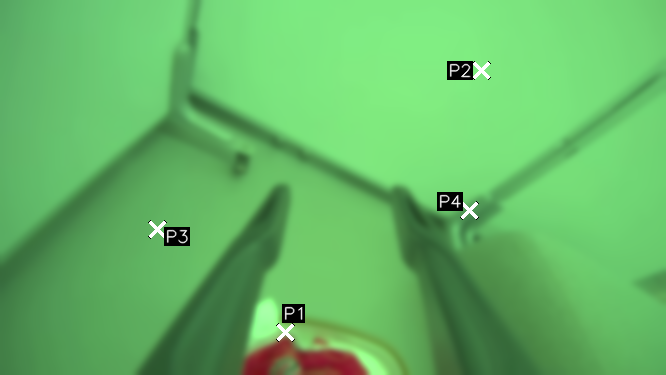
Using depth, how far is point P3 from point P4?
94.9 cm

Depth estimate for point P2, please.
61.2 cm

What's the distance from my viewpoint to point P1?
38.7 cm

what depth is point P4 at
91.1 cm

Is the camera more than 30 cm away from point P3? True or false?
true

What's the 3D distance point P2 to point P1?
72.0 cm

